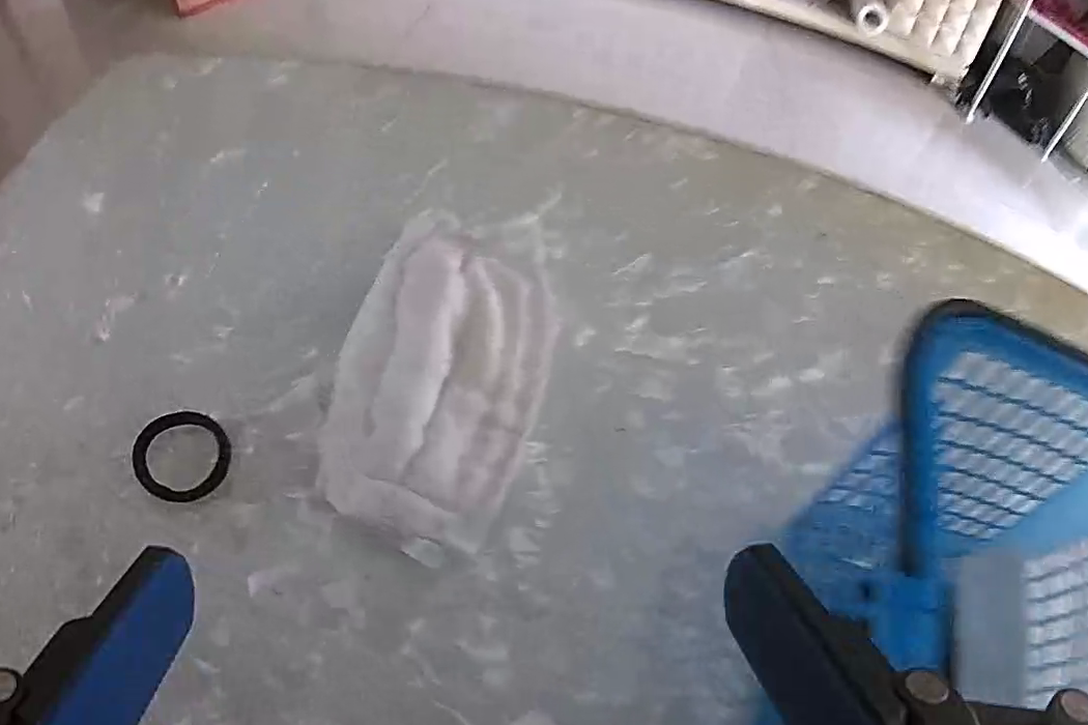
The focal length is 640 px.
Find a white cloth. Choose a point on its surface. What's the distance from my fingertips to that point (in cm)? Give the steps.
Where the fingertips would meet: at (468, 540), depth ≈ 12.9 cm
White cloth: at (442, 368), depth ≈ 28.4 cm
Forward = object depth − fingertip depth = 28.4 − 12.9 = 15.5 cm
Right of the fingertips ≈ -1.0 cm
Down from the fingertips ≈ -3.6 cm
Total distance = √(forward² + right² + down²) = √(15.5² + (-1.0)² + (-3.6)²) = 15.9 cm
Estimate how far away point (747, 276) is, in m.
0.313
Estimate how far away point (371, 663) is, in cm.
22.0
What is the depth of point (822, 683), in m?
0.069
